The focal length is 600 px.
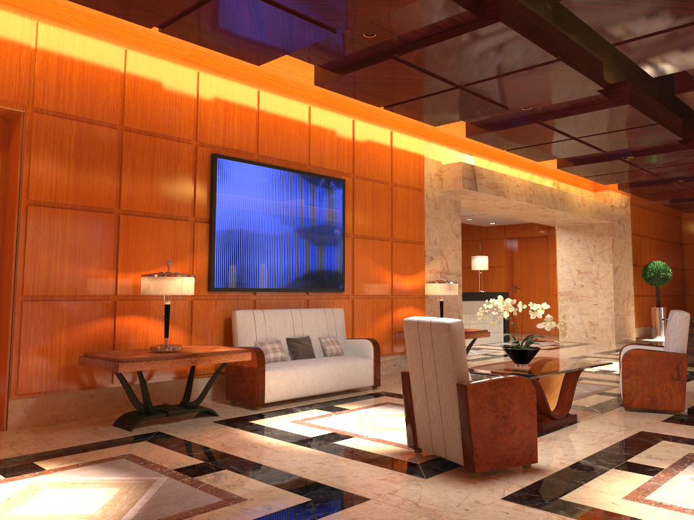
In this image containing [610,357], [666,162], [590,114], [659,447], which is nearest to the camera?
[659,447]

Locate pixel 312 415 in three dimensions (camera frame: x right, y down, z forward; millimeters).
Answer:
(-321, 1649, 5516)

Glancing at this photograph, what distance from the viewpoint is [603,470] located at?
3830 mm

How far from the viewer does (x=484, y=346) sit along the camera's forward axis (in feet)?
41.7

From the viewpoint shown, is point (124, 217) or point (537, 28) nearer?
point (537, 28)

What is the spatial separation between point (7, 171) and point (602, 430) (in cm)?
551

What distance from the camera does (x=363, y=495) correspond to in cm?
334

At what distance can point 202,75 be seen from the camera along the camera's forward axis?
6.35m

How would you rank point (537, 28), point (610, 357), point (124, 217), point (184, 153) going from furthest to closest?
point (610, 357), point (184, 153), point (124, 217), point (537, 28)

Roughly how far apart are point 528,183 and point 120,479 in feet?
29.5

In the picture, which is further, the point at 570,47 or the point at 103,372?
the point at 570,47

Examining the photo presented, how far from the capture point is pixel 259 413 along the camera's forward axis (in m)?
5.60

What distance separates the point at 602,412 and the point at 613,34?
136 inches

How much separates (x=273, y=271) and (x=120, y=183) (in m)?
1.96

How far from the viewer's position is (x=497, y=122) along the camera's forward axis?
793cm

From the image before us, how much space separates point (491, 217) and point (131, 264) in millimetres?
10304

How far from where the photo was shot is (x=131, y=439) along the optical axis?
4.58m

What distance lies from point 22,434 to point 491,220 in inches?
478

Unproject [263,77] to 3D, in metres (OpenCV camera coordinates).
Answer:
(-0.97, -1.85, 6.99)

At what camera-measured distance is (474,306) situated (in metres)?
12.9

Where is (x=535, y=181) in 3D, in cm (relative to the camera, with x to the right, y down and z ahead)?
(372, -107, 1188)

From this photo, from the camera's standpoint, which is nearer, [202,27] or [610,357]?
[202,27]

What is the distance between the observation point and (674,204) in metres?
14.6
